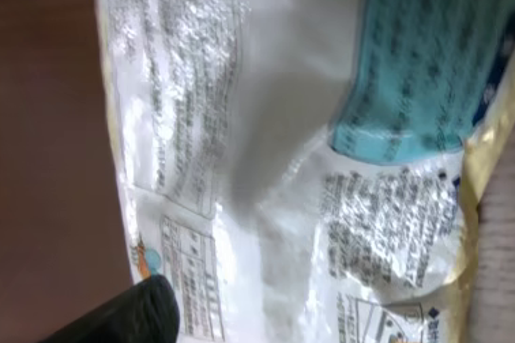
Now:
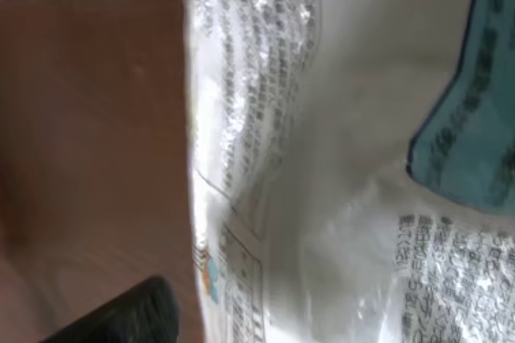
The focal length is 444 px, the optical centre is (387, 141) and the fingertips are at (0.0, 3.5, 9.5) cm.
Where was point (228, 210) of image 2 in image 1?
[166, 204]
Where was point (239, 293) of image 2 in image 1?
[190, 268]
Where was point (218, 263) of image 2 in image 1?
[161, 251]
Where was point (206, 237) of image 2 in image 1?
[139, 234]
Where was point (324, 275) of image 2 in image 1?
[270, 232]
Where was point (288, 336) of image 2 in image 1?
[241, 289]
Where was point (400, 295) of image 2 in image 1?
[326, 236]
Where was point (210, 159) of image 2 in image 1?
[139, 166]
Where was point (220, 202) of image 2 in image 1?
[154, 200]
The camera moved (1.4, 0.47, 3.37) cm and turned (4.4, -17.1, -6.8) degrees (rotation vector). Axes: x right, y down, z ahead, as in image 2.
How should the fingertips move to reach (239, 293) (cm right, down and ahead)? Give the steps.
Same point in image 1: (190, 268)
Lens distortion: small
Corrected for the turn = (190, 268) rotated by (-4.4, 17.1, 6.8) degrees = (317, 278)
Shift in x = 317 - 239 = 78 px
Pixels from centre = 317 - 387 = -70 px
Depth = (focal length * move right - pixels from centre * move ahead) / shift = (444 * 1.4 - (-70) * 3.37) / 78 = (621.6 - (-235.9)) / 78 = 857.5 / 78 = 11.0 cm
Right of the camera = (x - centre x) * depth / focal length = (239 - 387) * 11.0 / 444 = -3.7 cm
Down from the camera = (y - centre y) * depth / focal length = (293 - 141) * 11.0 / 444 = 3.8 cm
Offset = (right, down, depth) - fingertips = (-3.7, 3.8, 11.0) - (0.0, 3.5, 9.5) = (-3.7, 0.3, 1.5) cm
If I closed now, would that point be between the fingertips? maybe
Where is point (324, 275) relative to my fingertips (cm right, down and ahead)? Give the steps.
Same point in image 1: (270, 232)
Lens distortion: small
Corrected for the turn = (270, 232) rotated by (-4.4, 17.1, 6.8) degrees = (392, 258)
Shift in x = 392 - 324 = 68 px
Pixels from centre = 392 - 387 = 5 px
Depth = (focal length * move right - pixels from centre * move ahead) / shift = (444 * 1.4 - 5 * 3.37) / 68 = (621.6 - 16.85) / 68 = 604.75 / 68 = 8.9 cm
Right of the camera = (x - centre x) * depth / focal length = (324 - 387) * 8.9 / 444 = -1.3 cm
Down from the camera = (y - centre y) * depth / focal length = (275 - 141) * 8.9 / 444 = 2.7 cm
Offset = (right, down, depth) - fingertips = (-1.3, 2.7, 8.9) - (0.0, 3.5, 9.5) = (-1.3, -0.8, -0.6) cm
If I closed now, would that point be between the fingertips? yes
